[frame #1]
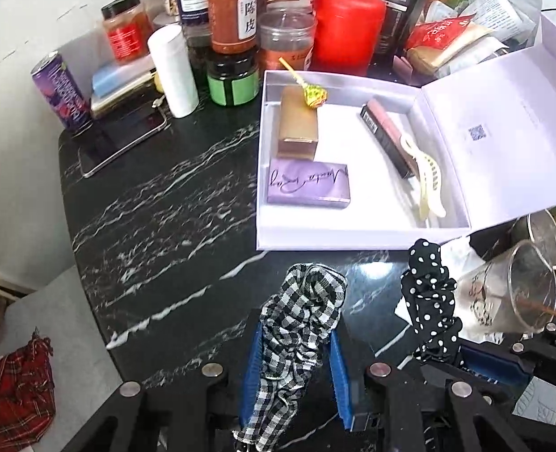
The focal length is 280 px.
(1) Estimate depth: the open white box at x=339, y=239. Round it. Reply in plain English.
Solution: The open white box at x=339, y=239 sits about 10 inches away.
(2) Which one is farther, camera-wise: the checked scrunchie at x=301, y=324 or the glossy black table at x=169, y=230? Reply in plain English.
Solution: the glossy black table
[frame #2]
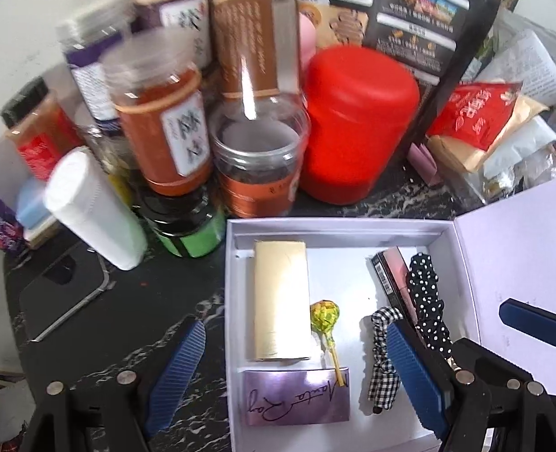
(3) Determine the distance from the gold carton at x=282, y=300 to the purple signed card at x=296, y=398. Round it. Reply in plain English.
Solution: Best guess: 3 inches.
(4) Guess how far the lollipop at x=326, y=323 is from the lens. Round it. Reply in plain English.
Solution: About 9 inches.
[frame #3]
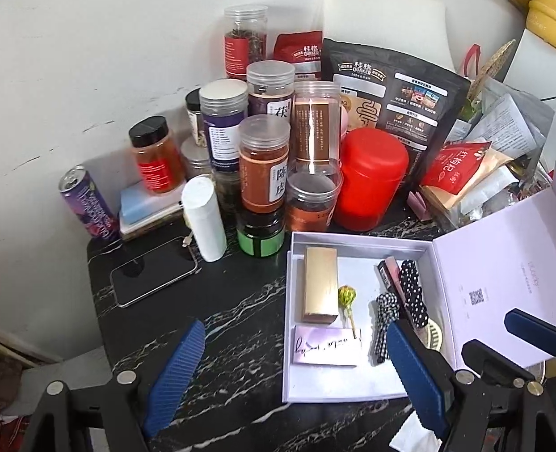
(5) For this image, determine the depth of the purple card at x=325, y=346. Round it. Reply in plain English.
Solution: The camera is 13 inches from the purple card at x=325, y=346.
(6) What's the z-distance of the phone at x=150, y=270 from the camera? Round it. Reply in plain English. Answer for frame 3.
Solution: 15 inches.
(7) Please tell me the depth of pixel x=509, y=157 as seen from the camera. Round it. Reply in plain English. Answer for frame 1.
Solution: It's about 8 inches away.
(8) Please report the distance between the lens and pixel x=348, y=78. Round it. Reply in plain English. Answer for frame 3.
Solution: Roughly 15 inches from the viewpoint.
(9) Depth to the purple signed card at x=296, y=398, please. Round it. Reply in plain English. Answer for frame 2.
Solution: It's about 8 inches away.
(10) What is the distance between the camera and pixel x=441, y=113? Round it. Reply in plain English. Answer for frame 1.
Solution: 11 inches, roughly.
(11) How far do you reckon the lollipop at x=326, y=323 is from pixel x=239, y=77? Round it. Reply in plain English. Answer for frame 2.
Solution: I get 8 inches.
